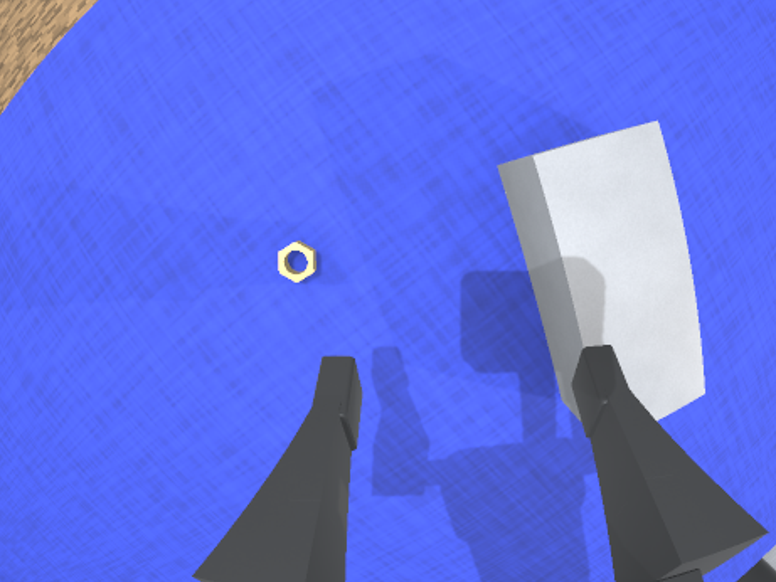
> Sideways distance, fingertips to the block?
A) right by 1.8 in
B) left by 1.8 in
A
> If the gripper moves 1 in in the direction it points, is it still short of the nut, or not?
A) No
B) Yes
B
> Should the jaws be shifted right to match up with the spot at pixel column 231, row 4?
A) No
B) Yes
A
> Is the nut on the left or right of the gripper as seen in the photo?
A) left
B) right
A
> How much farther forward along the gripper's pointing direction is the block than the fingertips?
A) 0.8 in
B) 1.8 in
A
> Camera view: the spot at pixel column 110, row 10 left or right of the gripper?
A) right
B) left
B
